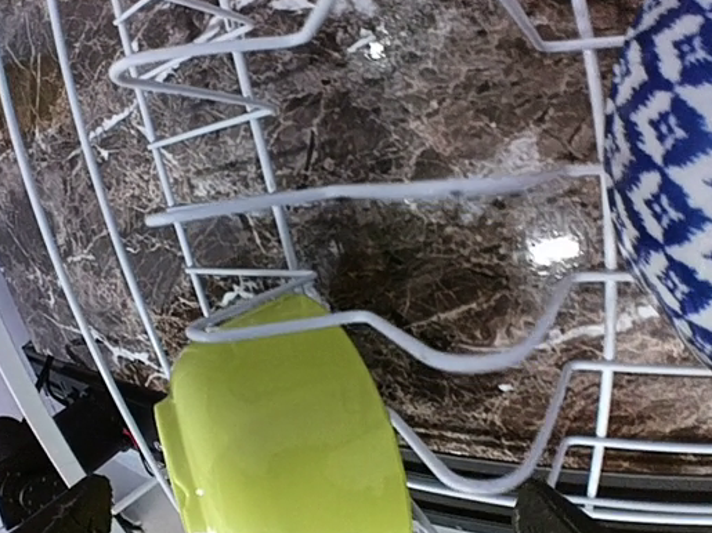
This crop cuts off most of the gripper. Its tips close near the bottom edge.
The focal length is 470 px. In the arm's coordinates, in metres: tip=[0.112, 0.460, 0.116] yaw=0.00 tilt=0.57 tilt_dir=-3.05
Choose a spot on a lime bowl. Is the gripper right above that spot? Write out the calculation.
Lime bowl: at (291, 466)
Where the gripper would land: (333, 487)
Gap right in the picture ≈ -0.010 m
Gap up in the picture ≈ 0.002 m
Picture right, in the arm's axes = (cos(yaw), sin(yaw)) = (cos(0.00), sin(0.00)) = (1.000, 0.000)
Picture up, in the arm's axes = (-sin(yaw), cos(yaw)) = (0.000, 1.000)
Move = gap right * picture right + gap up * picture up = -0.010 * (1.000, 0.000) + 0.002 * (0.000, 1.000) = (-0.010, 0.002) m
New position = tip + move = (0.112, 0.460) + (-0.010, 0.002) = (0.102, 0.462) m
Distance to move = sqrt((-0.010)^2 + 0.002^2) = 0.010 m
Lined up (within 0.02 m)? 0.010 < 0.02, so yes
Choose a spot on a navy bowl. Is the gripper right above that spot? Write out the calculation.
Navy bowl: at (698, 189)
Where the gripper would land: (333, 487)
Gap right in the picture ≈ 0.054 m
Gap up in the picture ≈ 0.073 m
Picture right, in the arm's axes = (cos(yaw), sin(yaw)) = (cos(0.00), sin(0.00)) = (1.000, 0.000)
Picture up, in the arm's axes = (-sin(yaw), cos(yaw)) = (0.000, 1.000)
Move = gap right * picture right + gap up * picture up = 0.054 * (1.000, 0.000) + 0.073 * (0.000, 1.000) = (0.054, 0.073) m
New position = tip + move = (0.112, 0.460) + (0.054, 0.073) = (0.166, 0.533) m
Distance to move = sqrt(0.054^2 + 0.073^2) = 0.091 m
Lined up (within 0.02 m)? 0.091 >= 0.02, so no
